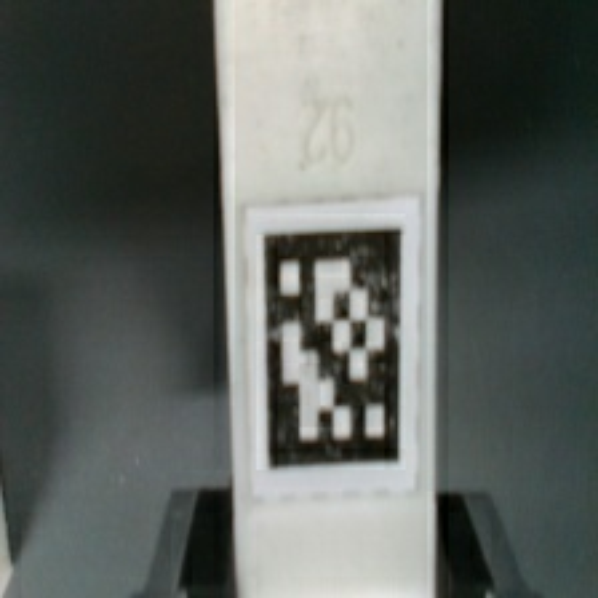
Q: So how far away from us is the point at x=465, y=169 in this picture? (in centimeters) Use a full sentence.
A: From the viewpoint of this photo, the point at x=465, y=169 is 9.6 centimeters away.
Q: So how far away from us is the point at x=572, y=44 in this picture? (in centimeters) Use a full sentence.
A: From the viewpoint of this photo, the point at x=572, y=44 is 9.3 centimeters away.
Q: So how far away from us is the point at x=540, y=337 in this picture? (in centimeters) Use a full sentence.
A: From the viewpoint of this photo, the point at x=540, y=337 is 10.8 centimeters away.
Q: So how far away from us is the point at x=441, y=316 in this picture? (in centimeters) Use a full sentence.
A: From the viewpoint of this photo, the point at x=441, y=316 is 10.3 centimeters away.
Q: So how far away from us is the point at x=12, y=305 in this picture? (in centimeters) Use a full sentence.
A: From the viewpoint of this photo, the point at x=12, y=305 is 9.0 centimeters away.
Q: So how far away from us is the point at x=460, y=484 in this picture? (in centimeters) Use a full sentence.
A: From the viewpoint of this photo, the point at x=460, y=484 is 11.4 centimeters away.
